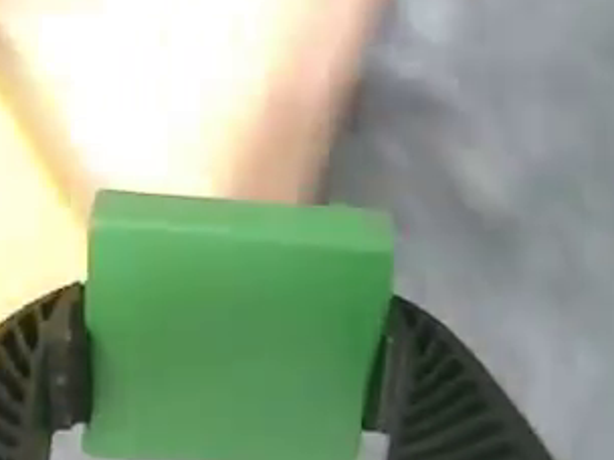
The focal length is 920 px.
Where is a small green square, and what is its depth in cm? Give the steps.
Location: (233, 311)
Opposite edges: (88, 323), (378, 342)
Apparent span = √((378 − 88)² + (342 − 323)²) = 291 px
Actual span ≈ 3.7 cm
Distance from the camera = focal length × actual span ÷ apparent span = 920 × 3.7 ÷ 291 = 11.7 cm
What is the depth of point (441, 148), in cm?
16.2
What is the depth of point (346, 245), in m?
0.112
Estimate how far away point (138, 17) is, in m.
0.151
